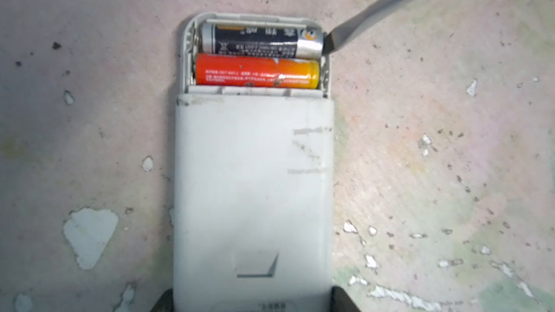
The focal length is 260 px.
Q1. What's the overall length of the orange battery near <221, 70>? A rough figure will do.
A1. 4 cm

Q2. Can u tell how long the black cylindrical battery near <226, 37> is
A rough figure will do.
A2. 5 cm

Q3. What width must the gripper clear to close on the black cylindrical battery near <226, 37>? A rough figure will do.
A3. 1 cm

Q4. Report the depth value at the black cylindrical battery near <226, 37>. A rough figure will do.
A4. 9 cm

Q5. Camera distance of the orange battery near <221, 70>? A rough figure will do.
A5. 9 cm

